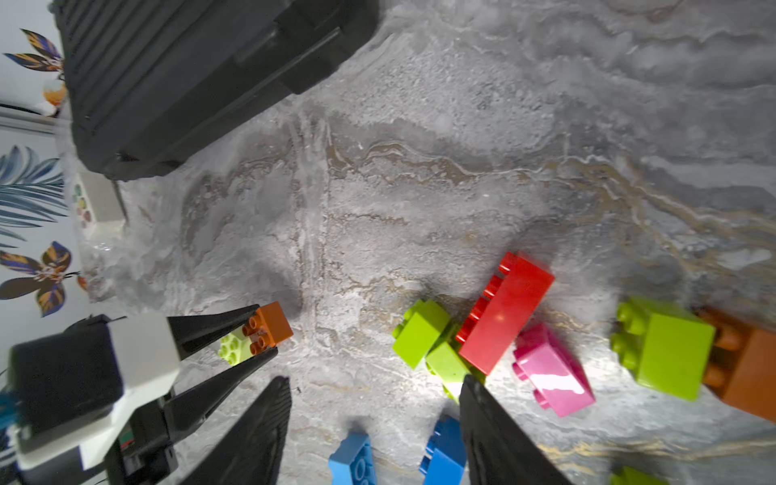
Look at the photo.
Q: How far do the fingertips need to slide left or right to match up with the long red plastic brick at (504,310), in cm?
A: From here, 6.7 centimeters to the right.
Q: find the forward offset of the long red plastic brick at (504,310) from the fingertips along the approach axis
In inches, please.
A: The long red plastic brick at (504,310) is 2.0 inches ahead.
